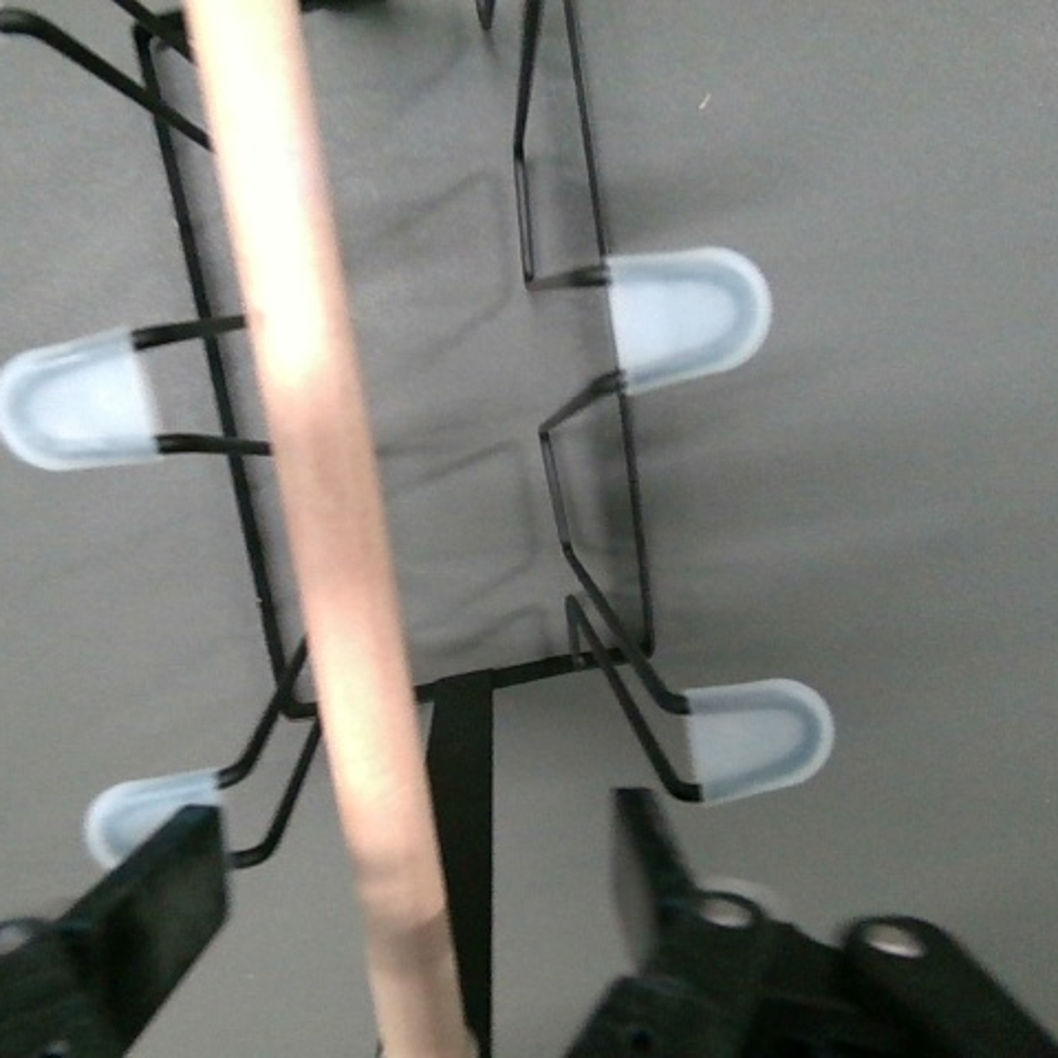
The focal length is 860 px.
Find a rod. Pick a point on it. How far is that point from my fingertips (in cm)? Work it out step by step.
Where the fingertips would meet: pixel (420, 861), depth ≈ 16.4 cm
Rod: pixel (305, 444), depth ≈ 10.4 cm
Ahead = object depth − fingertip depth = 10.4 − 16.4 = -6.0 cm
Right of the fingertips ≈ -1.0 cm
Down from the fingertips ≈ -7.4 cm
Distance = √(ahead² + right² + down²) = √((-6.0)² + (-1.0)² + (-7.4)²) = 9.6 cm
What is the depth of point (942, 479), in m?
0.288
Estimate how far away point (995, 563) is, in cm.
29.3
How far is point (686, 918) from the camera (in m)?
0.112
